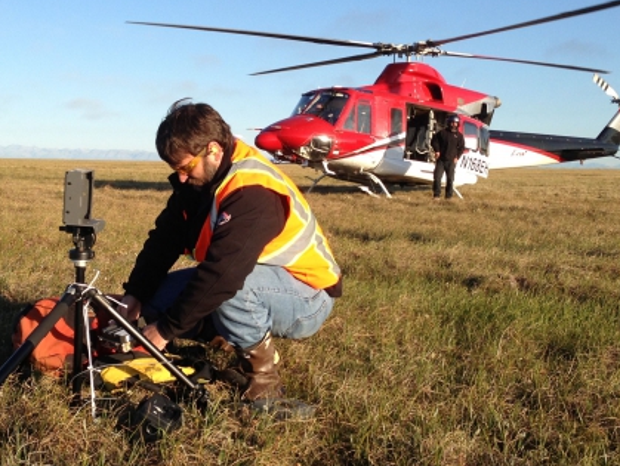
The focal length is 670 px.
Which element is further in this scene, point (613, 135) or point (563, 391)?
point (613, 135)

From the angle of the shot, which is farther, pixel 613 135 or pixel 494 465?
pixel 613 135

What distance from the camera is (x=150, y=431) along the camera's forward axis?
9.21 ft

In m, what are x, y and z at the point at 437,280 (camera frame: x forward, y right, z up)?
(6.62, 1.21, -0.45)

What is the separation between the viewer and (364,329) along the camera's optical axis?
4711mm

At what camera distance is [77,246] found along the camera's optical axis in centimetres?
272

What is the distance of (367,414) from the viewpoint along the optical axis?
10.5 ft

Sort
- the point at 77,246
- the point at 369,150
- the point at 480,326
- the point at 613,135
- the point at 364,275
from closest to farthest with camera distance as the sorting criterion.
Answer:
the point at 77,246 < the point at 480,326 < the point at 364,275 < the point at 369,150 < the point at 613,135

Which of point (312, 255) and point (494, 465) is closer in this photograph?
point (494, 465)

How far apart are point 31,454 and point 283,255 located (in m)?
1.59

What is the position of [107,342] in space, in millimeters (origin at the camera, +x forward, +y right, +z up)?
(2999, -931, -504)

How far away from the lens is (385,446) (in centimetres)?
296

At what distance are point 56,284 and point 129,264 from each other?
3.86 ft

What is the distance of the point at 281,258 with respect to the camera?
3.58 meters

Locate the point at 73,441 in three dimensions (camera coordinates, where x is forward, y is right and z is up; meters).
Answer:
(2.74, -1.00, -0.88)

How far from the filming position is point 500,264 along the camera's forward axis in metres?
7.59

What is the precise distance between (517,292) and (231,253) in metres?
3.66

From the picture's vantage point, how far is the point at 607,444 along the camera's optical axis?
311 cm

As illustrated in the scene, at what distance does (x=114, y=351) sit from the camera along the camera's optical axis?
3434 millimetres

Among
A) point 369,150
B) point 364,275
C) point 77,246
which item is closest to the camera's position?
point 77,246

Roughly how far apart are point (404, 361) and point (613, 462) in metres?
1.32

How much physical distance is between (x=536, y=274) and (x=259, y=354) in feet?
14.2

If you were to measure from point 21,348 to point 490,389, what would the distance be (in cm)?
242
